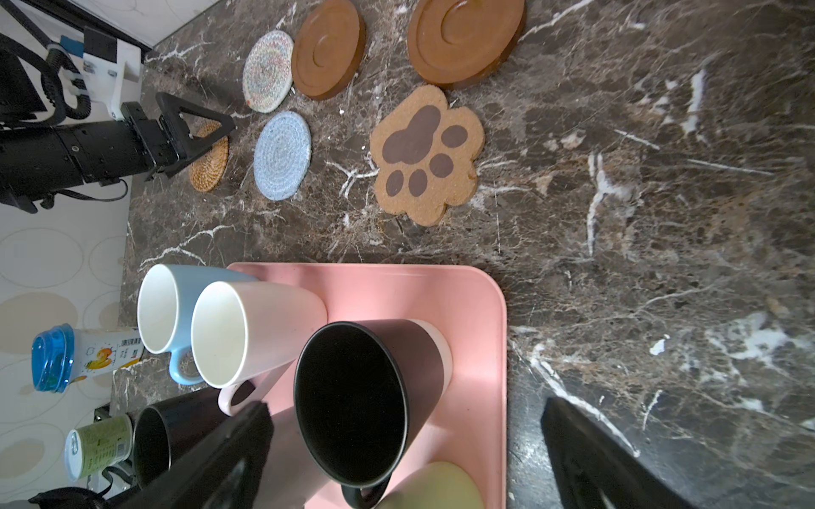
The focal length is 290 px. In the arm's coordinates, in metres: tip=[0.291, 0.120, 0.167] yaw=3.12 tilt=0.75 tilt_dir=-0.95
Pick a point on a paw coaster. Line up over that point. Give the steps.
Paw coaster: pixel (428, 138)
Going straight down, the gripper lands at: (496, 339)
Error right in the image ≈ -0.056 m
Error up in the image ≈ 0.169 m
Image right, in the arm's axes = (cos(yaw), sin(yaw)) = (cos(3.12), sin(3.12)) = (-1.000, 0.022)
Image up, in the arm's axes = (-sin(yaw), cos(yaw)) = (-0.022, -1.000)
Move = error right × image right + error up × image up = -0.056 × (-1.000, 0.022) + 0.169 × (-0.022, -1.000) = (0.052, -0.170) m
Goal = tip + move = (0.291, 0.120) + (0.052, -0.170) = (0.343, -0.050) m
Length of the move = √(0.052² + (-0.170)²) = 0.178 m
Lined up before the move (within 0.02 m)? 0.178 ≥ 0.02, so no
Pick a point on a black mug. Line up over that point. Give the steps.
Black mug: pixel (375, 368)
Going straight down, the gripper lands at: (496, 339)
Error right in the image ≈ -0.101 m
Error up in the image ≈ -0.028 m
Image right, in the arm's axes = (cos(yaw), sin(yaw)) = (cos(3.12), sin(3.12)) = (-1.000, 0.022)
Image up, in the arm's axes = (-sin(yaw), cos(yaw)) = (-0.022, -1.000)
Move = error right × image right + error up × image up = -0.101 × (-1.000, 0.022) + (-0.028) × (-0.022, -1.000) = (0.102, 0.026) m
Goal = tip + move = (0.291, 0.120) + (0.102, 0.026) = (0.393, 0.146) m
Length of the move = √(0.102² + 0.026²) = 0.105 m
Lined up before the move (within 0.02 m)? 0.105 ≥ 0.02, so no
